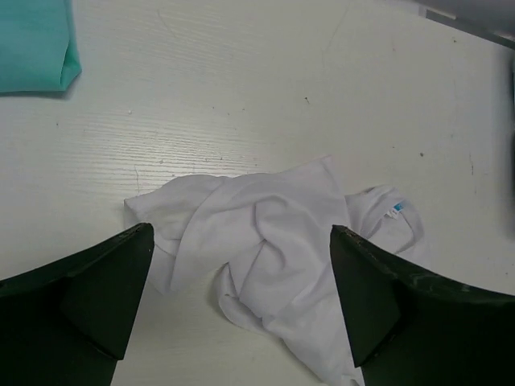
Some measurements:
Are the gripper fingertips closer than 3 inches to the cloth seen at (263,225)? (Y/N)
N
